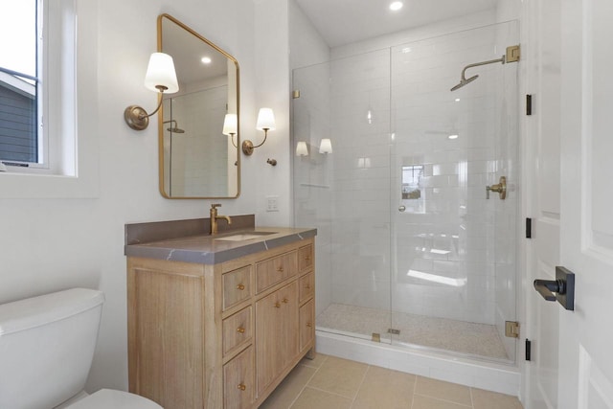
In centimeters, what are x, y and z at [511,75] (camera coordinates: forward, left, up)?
(192, -136, 85)

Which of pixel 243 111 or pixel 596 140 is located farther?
pixel 243 111

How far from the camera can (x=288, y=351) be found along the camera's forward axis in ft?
5.66

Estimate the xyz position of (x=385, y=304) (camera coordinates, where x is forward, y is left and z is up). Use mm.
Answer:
(2719, -737, -929)

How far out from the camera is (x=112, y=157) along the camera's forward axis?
1.36 metres

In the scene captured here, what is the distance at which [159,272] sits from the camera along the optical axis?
130 cm

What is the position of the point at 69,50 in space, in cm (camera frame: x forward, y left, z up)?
(121, 99, 64)

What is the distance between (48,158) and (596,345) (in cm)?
178

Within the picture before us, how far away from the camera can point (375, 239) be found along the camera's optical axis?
109 inches

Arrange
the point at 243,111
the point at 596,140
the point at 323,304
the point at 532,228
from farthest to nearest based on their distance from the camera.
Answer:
1. the point at 323,304
2. the point at 243,111
3. the point at 532,228
4. the point at 596,140

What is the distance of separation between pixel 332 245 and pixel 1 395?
2.32 m

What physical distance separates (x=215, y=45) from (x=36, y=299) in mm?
1742

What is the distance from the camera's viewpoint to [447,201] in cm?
257

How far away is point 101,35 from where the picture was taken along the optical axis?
4.29 feet

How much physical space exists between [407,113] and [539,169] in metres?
1.48

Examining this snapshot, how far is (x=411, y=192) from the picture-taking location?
264 cm

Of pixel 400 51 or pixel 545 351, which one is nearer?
pixel 545 351

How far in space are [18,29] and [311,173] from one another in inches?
77.1

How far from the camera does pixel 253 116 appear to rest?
239 centimetres

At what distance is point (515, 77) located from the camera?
1822 mm

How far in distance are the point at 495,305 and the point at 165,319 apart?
247 centimetres

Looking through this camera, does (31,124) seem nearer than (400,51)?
Yes

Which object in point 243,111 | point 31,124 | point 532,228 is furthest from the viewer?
point 243,111
